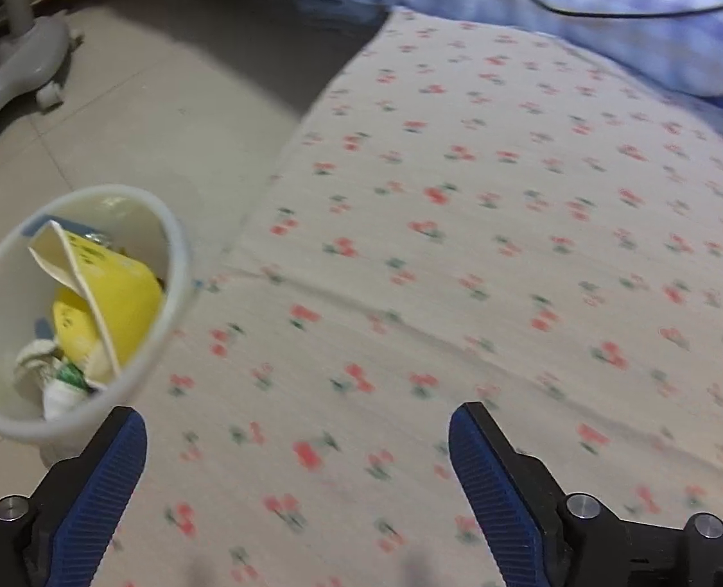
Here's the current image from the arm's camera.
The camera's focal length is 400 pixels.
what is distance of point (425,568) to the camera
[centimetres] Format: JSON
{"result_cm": 15.1}

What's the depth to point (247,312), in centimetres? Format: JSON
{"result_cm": 21.3}

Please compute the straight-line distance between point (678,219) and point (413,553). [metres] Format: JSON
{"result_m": 0.255}

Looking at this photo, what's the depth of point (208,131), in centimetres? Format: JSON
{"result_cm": 75.1}

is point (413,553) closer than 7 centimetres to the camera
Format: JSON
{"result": false}

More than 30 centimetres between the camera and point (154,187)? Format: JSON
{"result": true}

